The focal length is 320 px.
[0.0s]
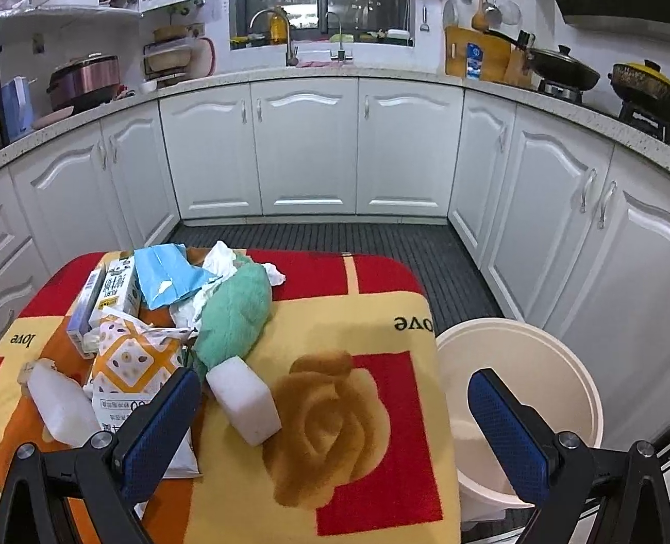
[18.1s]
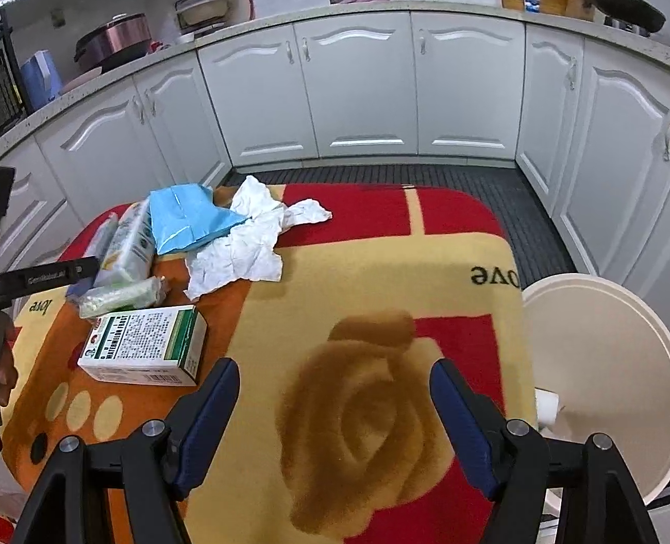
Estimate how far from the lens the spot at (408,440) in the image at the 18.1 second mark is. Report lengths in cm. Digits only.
15.0
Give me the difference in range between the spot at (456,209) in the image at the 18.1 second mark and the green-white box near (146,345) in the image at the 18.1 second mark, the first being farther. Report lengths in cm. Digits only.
10.1
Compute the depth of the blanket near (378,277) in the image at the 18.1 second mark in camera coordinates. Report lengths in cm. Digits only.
23.3
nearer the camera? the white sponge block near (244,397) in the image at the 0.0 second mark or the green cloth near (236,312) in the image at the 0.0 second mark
white sponge block
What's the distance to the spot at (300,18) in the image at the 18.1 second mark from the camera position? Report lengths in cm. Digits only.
93.9
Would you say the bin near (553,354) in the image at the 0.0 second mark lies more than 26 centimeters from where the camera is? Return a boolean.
true
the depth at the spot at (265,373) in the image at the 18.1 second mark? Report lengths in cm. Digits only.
19.2
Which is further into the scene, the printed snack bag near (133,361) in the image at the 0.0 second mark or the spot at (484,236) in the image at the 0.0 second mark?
spot at (484,236) in the image at the 0.0 second mark
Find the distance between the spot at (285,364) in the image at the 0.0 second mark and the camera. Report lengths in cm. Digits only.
27.5
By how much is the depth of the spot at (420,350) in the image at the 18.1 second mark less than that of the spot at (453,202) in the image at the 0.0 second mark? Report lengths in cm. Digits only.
126.0
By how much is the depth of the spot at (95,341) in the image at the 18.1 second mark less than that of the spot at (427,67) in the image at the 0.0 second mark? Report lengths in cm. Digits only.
133.7
